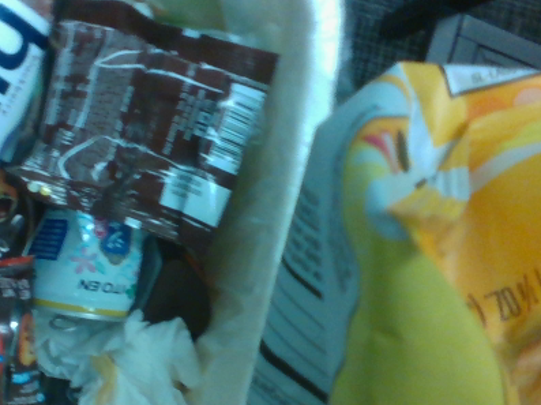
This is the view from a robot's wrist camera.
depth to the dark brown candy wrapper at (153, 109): 36 cm
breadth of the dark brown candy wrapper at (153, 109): 9 cm
